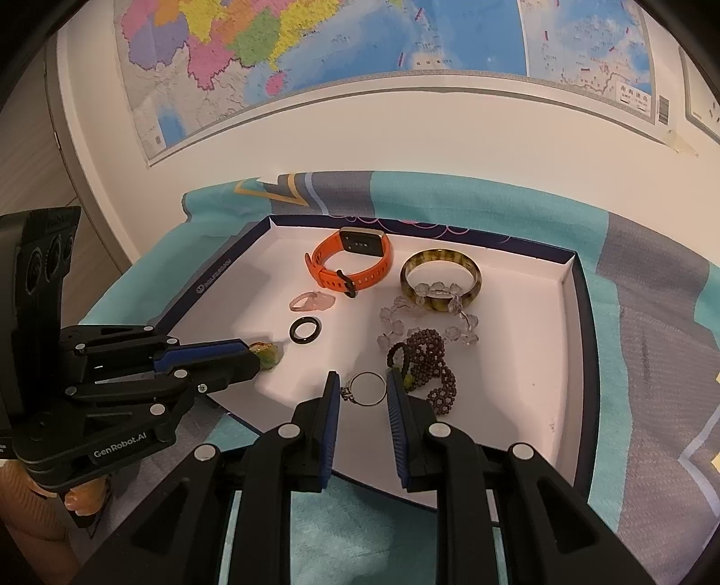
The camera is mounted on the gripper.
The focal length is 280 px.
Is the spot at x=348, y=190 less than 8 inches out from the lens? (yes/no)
no

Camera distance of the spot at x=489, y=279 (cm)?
19.5 centimetres

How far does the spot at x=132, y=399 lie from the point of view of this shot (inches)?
3.2 inches

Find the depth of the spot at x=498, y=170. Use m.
0.219 metres

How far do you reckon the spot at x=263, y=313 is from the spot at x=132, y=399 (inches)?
5.4 inches

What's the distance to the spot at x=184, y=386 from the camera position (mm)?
106 millimetres

